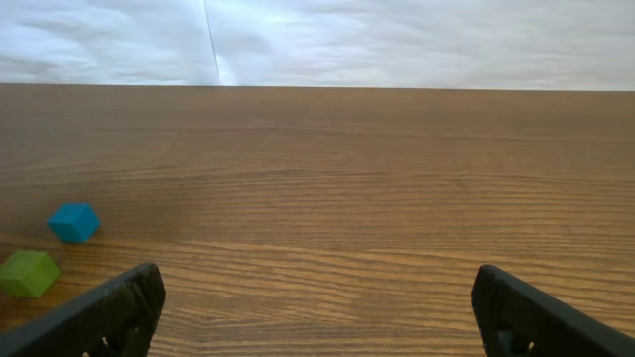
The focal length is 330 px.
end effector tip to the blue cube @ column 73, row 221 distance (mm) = 302
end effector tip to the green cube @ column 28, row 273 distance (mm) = 272
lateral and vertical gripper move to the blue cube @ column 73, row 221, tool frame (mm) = left: 229, down: 101
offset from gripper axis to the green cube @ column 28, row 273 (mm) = left: 225, down: 107
